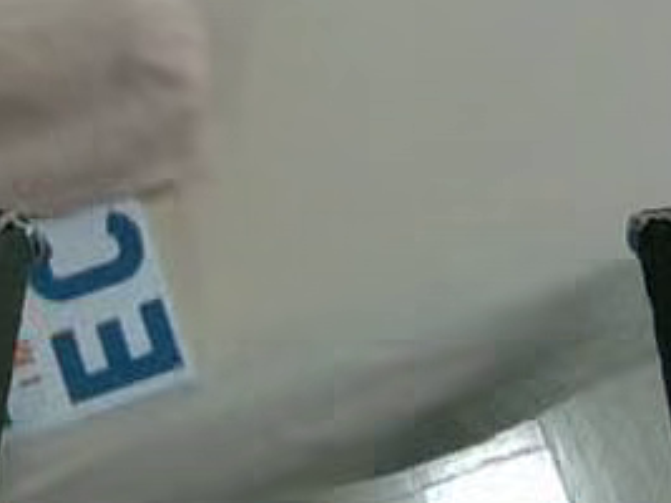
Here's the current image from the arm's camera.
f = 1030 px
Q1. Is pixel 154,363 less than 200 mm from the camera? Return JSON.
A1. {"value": false}

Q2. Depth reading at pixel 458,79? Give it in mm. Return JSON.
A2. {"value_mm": 409}

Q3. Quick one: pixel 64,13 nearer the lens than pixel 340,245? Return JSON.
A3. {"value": true}

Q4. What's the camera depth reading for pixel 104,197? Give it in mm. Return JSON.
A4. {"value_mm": 361}

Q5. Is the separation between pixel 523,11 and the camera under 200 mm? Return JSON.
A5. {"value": false}

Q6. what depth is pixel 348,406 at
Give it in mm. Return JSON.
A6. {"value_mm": 406}

